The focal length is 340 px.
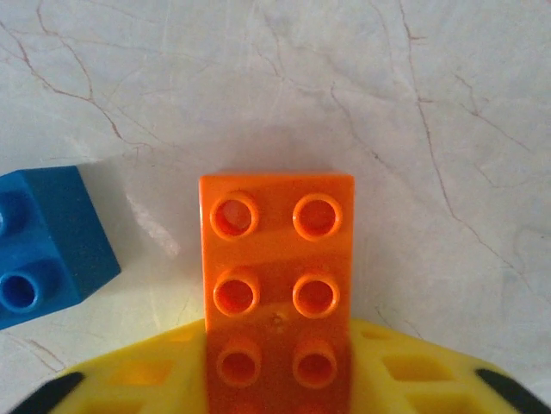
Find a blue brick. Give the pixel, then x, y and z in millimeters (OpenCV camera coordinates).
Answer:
(43, 250), at (-49, 9, 72)

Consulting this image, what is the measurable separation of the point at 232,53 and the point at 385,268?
67 mm

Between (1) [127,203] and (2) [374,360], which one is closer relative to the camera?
(2) [374,360]

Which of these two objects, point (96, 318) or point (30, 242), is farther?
point (96, 318)

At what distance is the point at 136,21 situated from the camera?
8.2 centimetres

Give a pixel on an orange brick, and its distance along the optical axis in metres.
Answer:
(277,260), 0.070 metres

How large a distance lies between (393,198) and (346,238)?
0.025 metres

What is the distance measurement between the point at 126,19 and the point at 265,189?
5.6cm

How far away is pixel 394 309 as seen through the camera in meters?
0.091

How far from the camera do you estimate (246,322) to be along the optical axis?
73 mm

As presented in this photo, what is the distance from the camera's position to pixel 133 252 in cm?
9.2

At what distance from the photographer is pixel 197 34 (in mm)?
82

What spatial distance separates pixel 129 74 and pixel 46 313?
5.9cm

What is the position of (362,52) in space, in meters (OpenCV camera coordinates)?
(0.022, -0.038, 0.081)

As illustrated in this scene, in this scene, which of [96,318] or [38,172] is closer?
[38,172]

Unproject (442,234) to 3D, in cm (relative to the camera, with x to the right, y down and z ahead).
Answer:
(4.4, 0.7, 8.8)

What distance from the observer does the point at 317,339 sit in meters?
0.073

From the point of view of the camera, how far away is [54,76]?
85mm

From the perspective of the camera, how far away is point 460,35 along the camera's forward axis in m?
0.080
